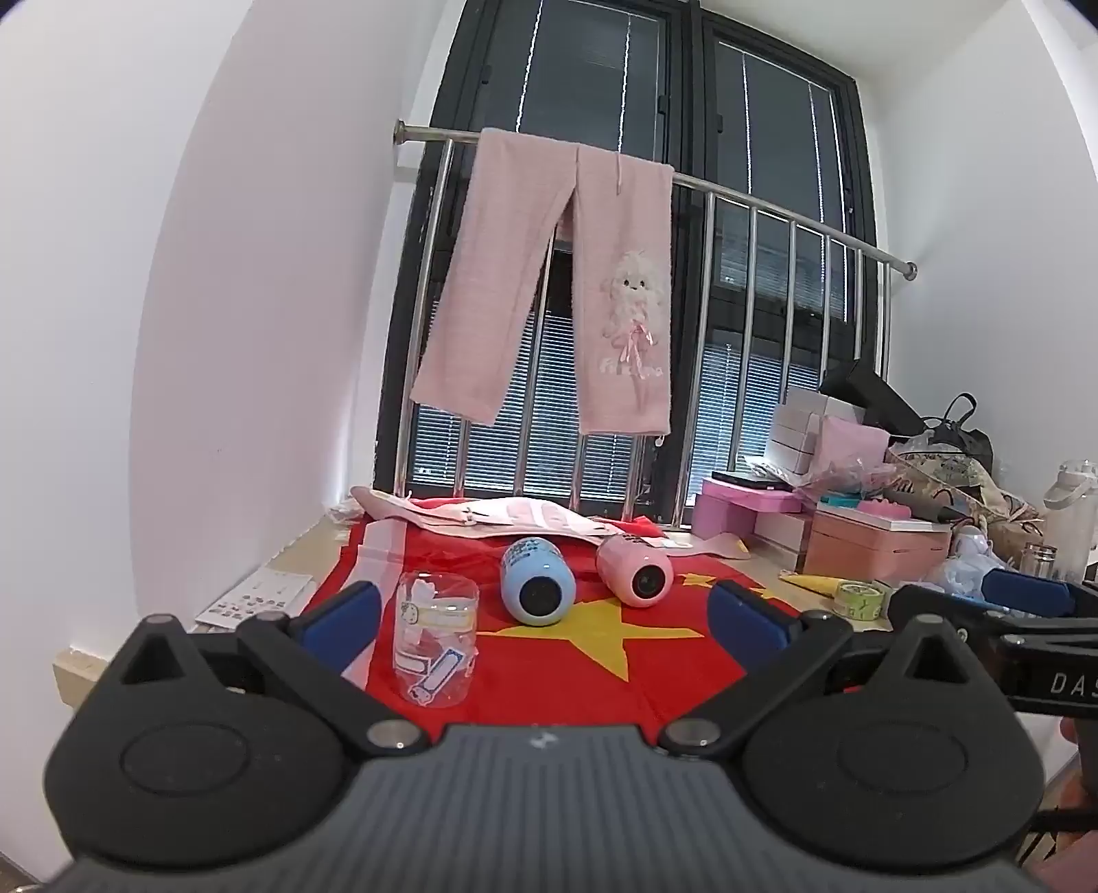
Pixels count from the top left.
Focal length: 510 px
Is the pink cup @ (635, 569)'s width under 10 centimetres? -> Yes.
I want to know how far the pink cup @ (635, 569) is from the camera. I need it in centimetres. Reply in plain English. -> The z-distance from the camera to the pink cup @ (635, 569) is 62.9 centimetres.
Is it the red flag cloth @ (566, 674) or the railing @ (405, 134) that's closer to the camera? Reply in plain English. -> Of the red flag cloth @ (566, 674) and the railing @ (405, 134), the lower depth value goes to the red flag cloth.
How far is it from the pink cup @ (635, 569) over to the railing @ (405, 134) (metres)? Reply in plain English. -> The actual distance between the pink cup @ (635, 569) and the railing @ (405, 134) is close to 1.061 metres.
